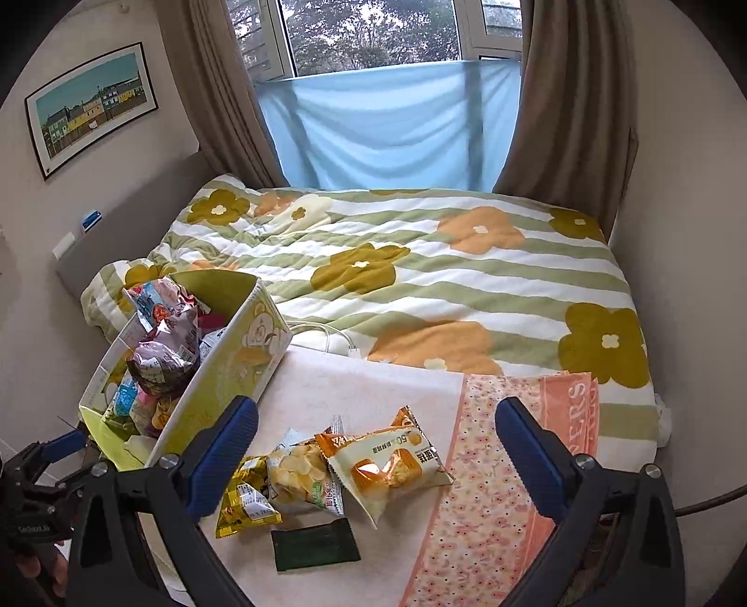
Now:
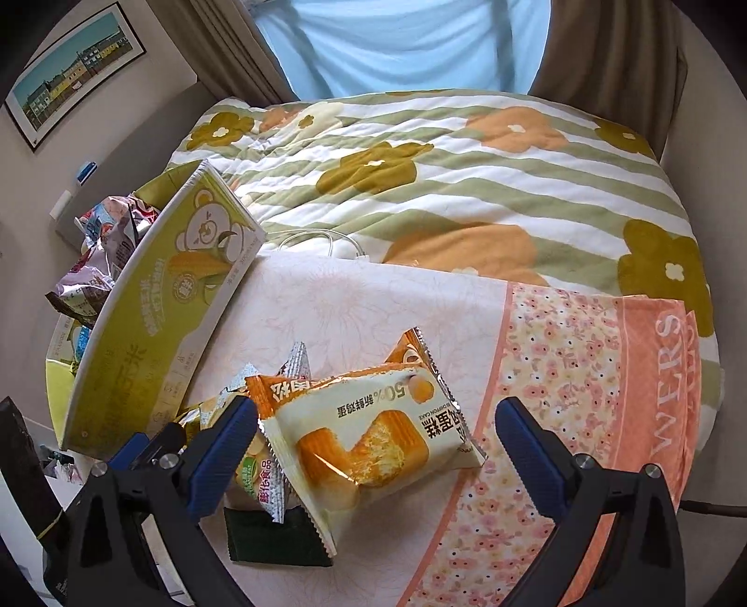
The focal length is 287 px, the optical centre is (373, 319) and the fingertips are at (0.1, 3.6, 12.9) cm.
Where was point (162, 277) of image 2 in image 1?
[231, 364]
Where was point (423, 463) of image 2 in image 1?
[419, 476]
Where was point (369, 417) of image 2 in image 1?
[389, 452]
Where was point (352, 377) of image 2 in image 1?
[377, 433]
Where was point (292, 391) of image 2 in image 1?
[346, 441]
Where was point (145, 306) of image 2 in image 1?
[218, 384]
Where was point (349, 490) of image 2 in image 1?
[384, 489]
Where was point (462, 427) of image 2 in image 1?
[438, 459]
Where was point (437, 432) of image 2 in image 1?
[425, 460]
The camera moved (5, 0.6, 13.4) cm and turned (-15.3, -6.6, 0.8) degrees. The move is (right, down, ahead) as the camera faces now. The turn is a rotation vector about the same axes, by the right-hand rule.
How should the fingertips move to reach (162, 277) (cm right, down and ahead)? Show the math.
In image 1: (231, 364)
Lens distortion: too large to triangulate
Depth by eye ≈ 19.4 cm
Right of the camera ≈ -18.0 cm
Down from the camera ≈ -3.5 cm
Offset = (right, down, depth) - fingertips = (-18.0, -3.5, 19.4) - (0.1, 3.6, 12.9) = (-18.1, -7.1, 6.5) cm
If I closed now, would that point be between the fingertips? no
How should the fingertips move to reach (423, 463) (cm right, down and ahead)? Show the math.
In image 1: (419, 476)
Lens distortion: too large to triangulate
Depth by eye ≈ 13.6 cm
Right of the camera ≈ 2.6 cm
Down from the camera ≈ 7.6 cm
Offset = (right, down, depth) - fingertips = (2.6, 7.6, 13.6) - (0.1, 3.6, 12.9) = (2.5, 4.0, 0.7) cm
If I closed now, would that point be between the fingertips? no
